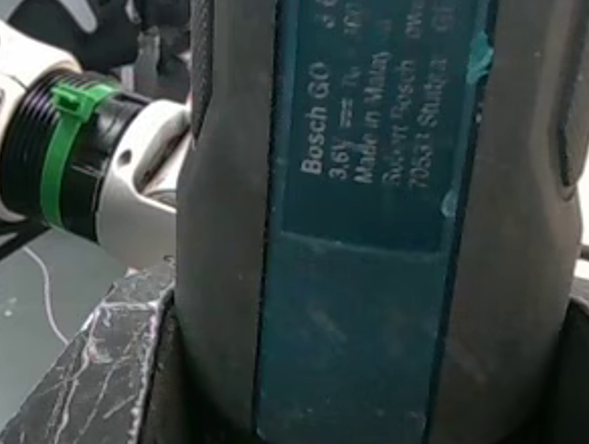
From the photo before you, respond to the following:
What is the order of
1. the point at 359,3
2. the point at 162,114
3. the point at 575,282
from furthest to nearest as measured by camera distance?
the point at 162,114 > the point at 575,282 > the point at 359,3

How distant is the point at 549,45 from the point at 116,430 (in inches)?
1.72

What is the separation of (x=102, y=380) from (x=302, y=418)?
1.7 centimetres

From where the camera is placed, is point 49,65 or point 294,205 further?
point 49,65

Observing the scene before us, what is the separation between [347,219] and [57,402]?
2.8 cm

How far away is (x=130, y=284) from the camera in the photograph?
0.08m

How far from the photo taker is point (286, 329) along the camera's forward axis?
0.07 meters

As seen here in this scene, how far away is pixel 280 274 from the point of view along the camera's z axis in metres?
0.07

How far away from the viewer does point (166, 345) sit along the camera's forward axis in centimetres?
7.2

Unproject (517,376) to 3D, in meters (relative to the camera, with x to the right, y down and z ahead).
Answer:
(0.020, 0.014, 0.071)

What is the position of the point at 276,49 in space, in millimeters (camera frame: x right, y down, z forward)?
(-1, -13, 60)

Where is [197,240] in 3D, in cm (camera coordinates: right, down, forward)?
(-0.8, 0.2, 6.9)

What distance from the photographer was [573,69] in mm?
61

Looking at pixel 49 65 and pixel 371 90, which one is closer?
pixel 371 90

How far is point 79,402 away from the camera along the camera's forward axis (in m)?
0.07

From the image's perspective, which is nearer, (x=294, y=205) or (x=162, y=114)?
(x=294, y=205)

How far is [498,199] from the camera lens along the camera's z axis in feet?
0.20

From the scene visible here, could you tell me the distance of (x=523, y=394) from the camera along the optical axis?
7.3cm

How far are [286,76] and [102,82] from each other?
22.4 cm

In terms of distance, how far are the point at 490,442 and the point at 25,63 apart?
0.24 metres

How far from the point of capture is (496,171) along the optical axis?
0.06m

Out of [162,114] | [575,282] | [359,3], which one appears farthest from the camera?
[162,114]
